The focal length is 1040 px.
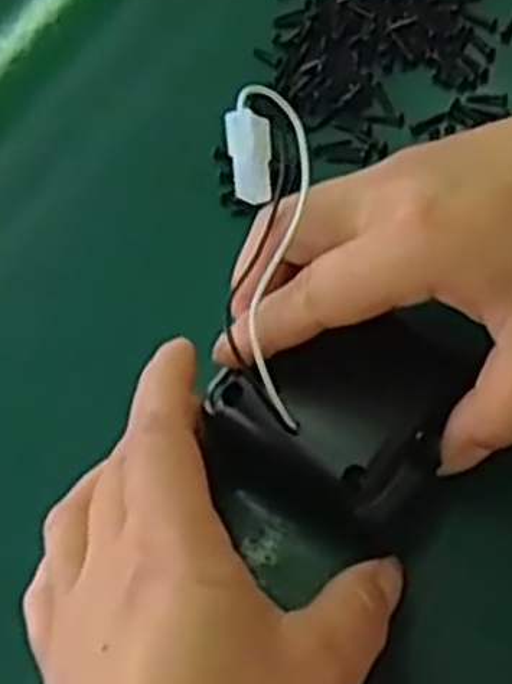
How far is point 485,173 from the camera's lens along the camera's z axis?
0.910 feet

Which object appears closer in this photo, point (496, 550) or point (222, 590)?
point (222, 590)

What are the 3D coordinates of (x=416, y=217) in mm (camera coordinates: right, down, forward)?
(43, -34, 277)

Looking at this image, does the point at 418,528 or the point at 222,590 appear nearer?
the point at 222,590

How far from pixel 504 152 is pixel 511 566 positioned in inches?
4.93

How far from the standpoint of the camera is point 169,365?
11.89 inches

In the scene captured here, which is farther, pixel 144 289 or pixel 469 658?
pixel 144 289

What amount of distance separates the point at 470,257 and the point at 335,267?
40 mm

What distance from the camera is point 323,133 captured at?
0.41m

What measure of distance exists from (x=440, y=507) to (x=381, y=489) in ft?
0.08

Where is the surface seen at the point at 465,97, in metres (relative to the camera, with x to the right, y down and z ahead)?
(0.085, -0.099, 0.410)

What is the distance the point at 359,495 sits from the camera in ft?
0.99

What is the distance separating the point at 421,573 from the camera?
12.12 inches

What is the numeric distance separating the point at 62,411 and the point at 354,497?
0.419 feet

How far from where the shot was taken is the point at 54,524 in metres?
0.30

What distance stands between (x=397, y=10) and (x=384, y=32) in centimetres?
1.6

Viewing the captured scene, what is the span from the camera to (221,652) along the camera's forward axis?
24.2cm

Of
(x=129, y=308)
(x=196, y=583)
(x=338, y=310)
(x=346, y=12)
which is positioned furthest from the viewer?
(x=346, y=12)

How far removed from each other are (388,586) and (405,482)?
29 millimetres

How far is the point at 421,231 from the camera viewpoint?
0.27 meters

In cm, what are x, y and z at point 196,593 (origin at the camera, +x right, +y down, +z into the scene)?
(-1.3, 5.7, 24.8)

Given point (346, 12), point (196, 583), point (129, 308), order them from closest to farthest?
1. point (196, 583)
2. point (129, 308)
3. point (346, 12)

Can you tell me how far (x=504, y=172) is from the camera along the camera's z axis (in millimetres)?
276
